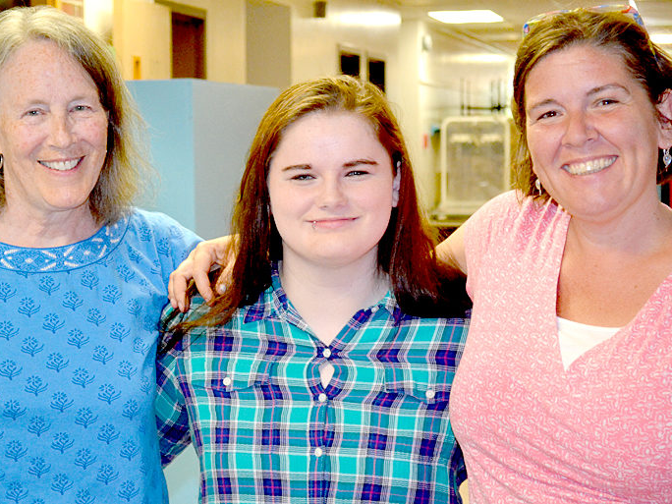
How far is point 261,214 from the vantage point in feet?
5.96

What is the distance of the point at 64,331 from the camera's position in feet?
5.67

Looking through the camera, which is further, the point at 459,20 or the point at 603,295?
the point at 459,20

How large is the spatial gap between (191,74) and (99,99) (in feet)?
16.0

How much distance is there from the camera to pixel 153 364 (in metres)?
1.79

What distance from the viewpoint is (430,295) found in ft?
5.85

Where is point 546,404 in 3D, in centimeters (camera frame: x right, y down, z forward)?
(38, 27, 150)

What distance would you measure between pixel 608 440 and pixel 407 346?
0.45 m

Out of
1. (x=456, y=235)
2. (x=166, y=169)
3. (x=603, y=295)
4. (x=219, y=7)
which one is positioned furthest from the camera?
(x=219, y=7)

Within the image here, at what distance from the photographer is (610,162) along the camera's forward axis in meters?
1.58

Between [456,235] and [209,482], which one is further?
[456,235]

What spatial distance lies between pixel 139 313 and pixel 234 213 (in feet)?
1.00

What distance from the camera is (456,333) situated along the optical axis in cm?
176

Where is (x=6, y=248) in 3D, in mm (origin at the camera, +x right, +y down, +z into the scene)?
(-702, -8, 1761)

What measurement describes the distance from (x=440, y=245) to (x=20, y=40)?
3.45 ft

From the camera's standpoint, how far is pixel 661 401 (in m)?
1.41

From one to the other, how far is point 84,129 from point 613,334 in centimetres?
117

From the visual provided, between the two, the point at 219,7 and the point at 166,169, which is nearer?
the point at 166,169

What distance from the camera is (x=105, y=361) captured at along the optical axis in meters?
1.73

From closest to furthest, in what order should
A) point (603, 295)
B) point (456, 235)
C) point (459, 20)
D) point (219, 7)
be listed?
point (603, 295)
point (456, 235)
point (219, 7)
point (459, 20)

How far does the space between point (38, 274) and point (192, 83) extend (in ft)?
2.49

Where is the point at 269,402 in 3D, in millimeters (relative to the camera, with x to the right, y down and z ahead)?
(-134, 305, 1687)

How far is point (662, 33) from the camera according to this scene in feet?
39.1
